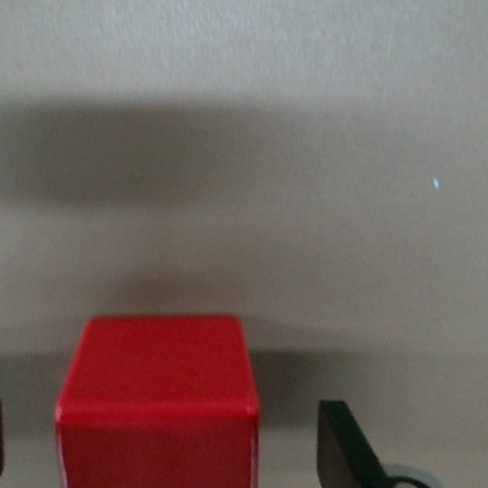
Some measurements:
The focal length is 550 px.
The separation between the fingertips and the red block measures 3.8 centimeters.
